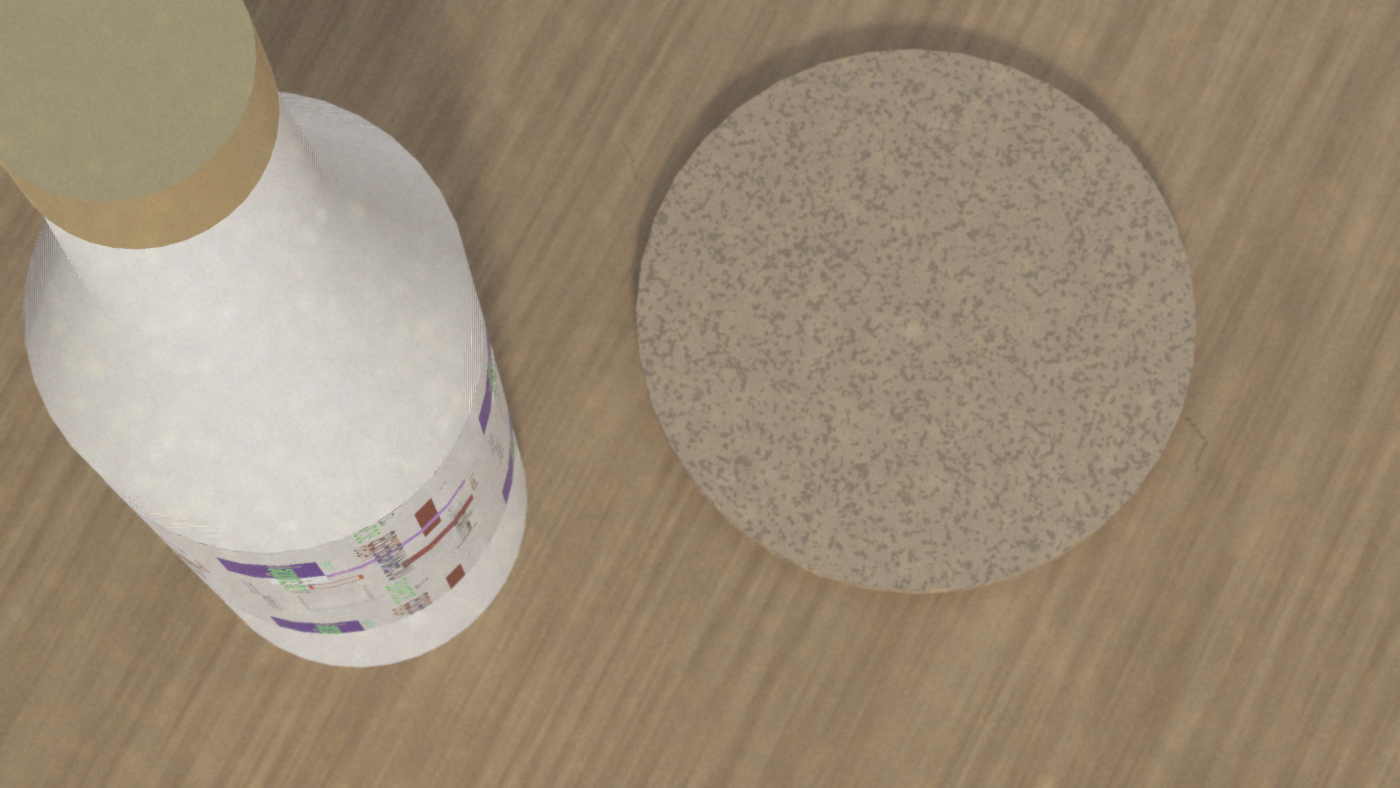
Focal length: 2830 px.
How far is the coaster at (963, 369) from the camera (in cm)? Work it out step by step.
True size ≈ 10.2 cm
Edge pixels: (719, 125), (1110, 516)
Size in pixels = √((1110 - 719)² + (516 - 125)²) = 553 px
Depth = focal length · true size / size in pixels = 2830 · 10.2 / 553 = 52.2 cm
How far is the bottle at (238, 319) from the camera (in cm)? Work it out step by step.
True size ≈ 5.9 cm
Edge pixels: (33, 376), (466, 258)
Size in pixels = √((466 - 33)² + (376 - 258)²) = 449 px
Depth = focal length · true size / size in pixels = 2830 · 5.9 / 449 = 37.2 cm
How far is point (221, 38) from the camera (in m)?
0.29
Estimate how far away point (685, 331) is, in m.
0.52
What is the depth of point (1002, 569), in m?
0.51
